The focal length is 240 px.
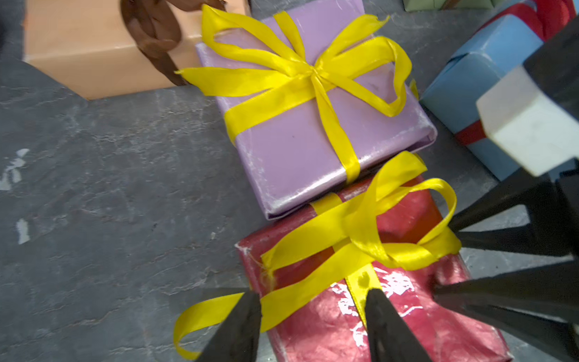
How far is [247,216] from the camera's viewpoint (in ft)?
0.751

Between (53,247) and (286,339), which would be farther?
(53,247)

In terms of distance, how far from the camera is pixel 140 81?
0.233 meters

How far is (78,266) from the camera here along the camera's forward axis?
0.721ft

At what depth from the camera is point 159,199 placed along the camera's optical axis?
0.231m

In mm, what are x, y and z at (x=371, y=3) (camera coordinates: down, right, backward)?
(-207, 103, -277)

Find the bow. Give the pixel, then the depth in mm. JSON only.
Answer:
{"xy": [364, 233], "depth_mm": 133}

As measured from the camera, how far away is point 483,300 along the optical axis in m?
0.117

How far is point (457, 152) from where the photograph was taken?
0.244m

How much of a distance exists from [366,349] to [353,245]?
57 mm

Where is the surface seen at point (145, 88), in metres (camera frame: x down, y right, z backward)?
(-0.086, -0.142, -0.243)

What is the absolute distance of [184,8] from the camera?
190 mm

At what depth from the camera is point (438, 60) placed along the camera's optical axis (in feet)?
0.870

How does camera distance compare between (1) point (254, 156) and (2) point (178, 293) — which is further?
(2) point (178, 293)

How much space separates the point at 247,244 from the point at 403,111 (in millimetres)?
138

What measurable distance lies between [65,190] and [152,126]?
0.296 feet

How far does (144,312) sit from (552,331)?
0.886 feet

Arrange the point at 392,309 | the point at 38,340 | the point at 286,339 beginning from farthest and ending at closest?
the point at 38,340, the point at 286,339, the point at 392,309
